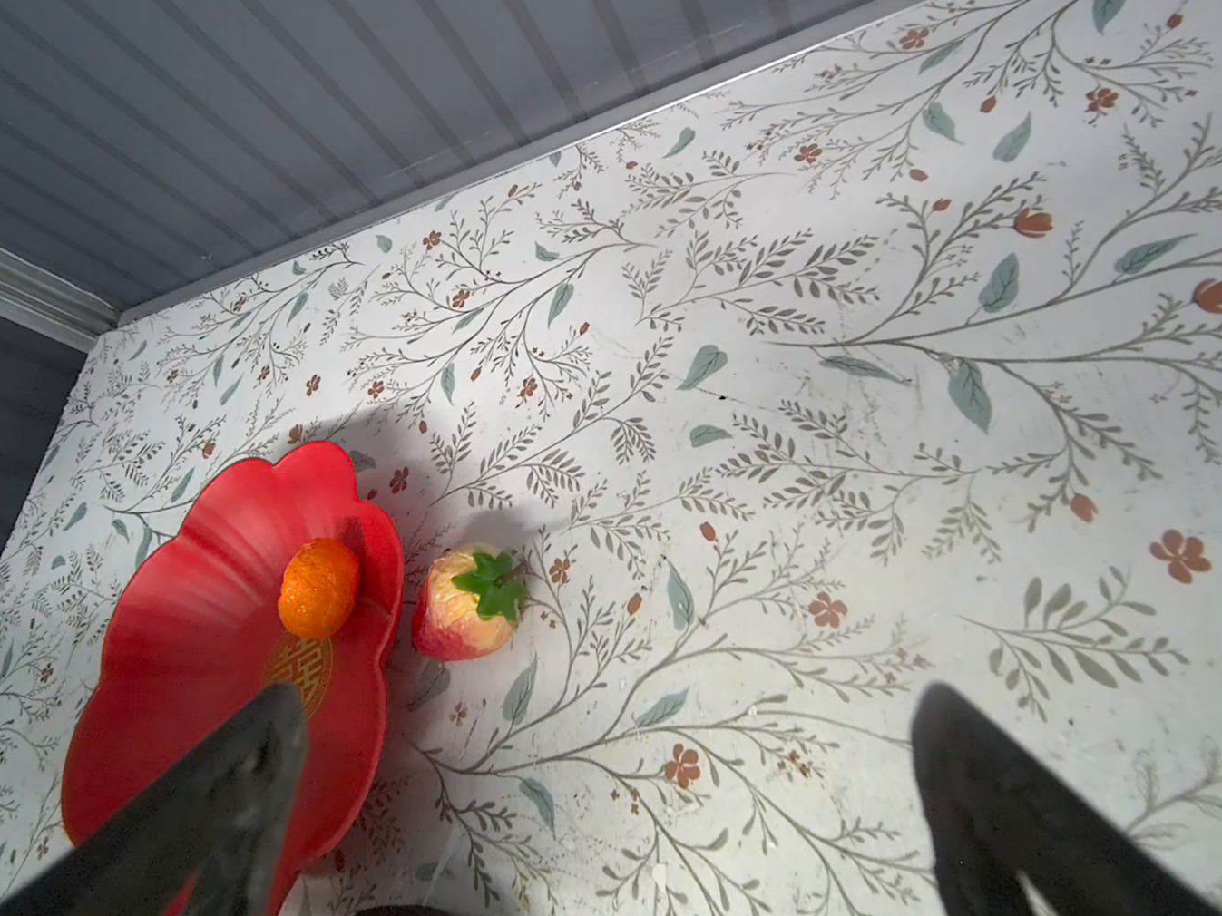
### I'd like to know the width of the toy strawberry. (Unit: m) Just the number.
0.050

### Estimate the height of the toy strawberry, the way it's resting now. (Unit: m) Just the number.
0.053

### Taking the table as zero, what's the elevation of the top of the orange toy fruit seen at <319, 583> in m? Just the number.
0.047

